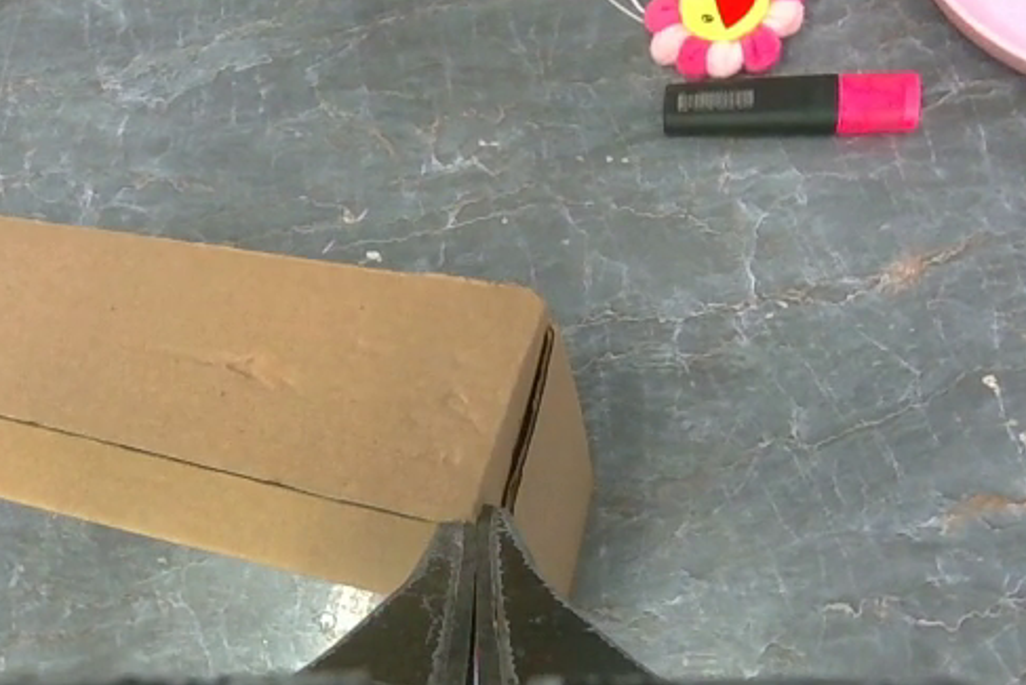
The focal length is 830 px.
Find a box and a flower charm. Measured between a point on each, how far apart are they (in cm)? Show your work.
Box: pixel (289, 412), depth ≈ 16.8 cm
Flower charm: pixel (725, 9), depth ≈ 36.4 cm
Offset across the image ≈ 23.1 cm
Depth offset = 36.4 - 16.8 = 19.6 cm
Distance = sqrt(offset across the image^2 + depth offset^2) = sqrt(23.1^2 + 19.6^2) = 30.3 cm
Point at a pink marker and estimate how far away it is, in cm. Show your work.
Pixel: (814, 104)
Edge pixels: (663, 110), (920, 101)
Apparent size = sqrt((920 - 663)^2 + (110 - 101)^2) = 257 px
Real size ≈ 10.5 cm
Distance from the camera = focal length * real size / apparent size = 830 * 10.5 / 257 = 33.9 cm
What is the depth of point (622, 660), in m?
0.081
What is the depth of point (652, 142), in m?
0.373
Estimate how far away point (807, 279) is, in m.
0.346
